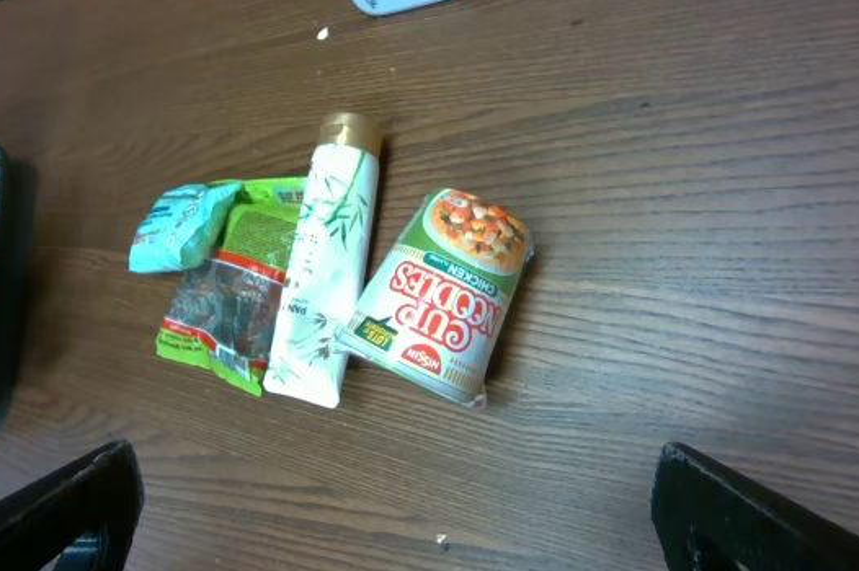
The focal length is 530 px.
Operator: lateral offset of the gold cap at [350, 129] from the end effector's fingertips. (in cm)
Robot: Something like 3.3 centimeters to the left.
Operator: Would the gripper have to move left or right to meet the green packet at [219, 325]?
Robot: It's left for the green packet at [219, 325].
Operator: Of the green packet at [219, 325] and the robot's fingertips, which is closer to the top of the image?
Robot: The green packet at [219, 325] is nearer the top of the image than the robot's fingertips.
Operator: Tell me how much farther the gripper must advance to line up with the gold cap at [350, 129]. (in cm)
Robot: Roughly 31.6 centimeters ahead of the tips.
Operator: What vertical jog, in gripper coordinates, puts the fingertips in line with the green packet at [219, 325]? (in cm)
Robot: Move the gripper 13.7 centimeters down.
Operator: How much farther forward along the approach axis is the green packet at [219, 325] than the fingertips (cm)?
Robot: 29.1 centimeters ahead.
